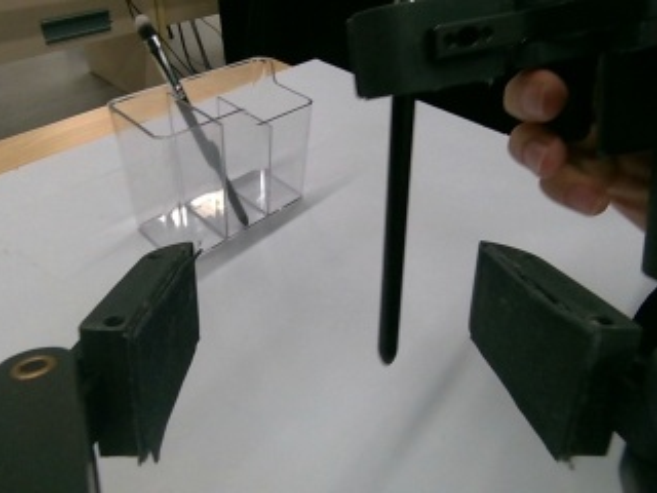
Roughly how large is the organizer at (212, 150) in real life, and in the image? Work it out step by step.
Real span ≈ 13.3 cm
Edges: (128, 184), (307, 131)
Span in pixels = √((307 − 128)² + (184 − 131)²) = 187 px
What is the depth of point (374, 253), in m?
0.332
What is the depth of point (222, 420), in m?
0.233
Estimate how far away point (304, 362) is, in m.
0.261
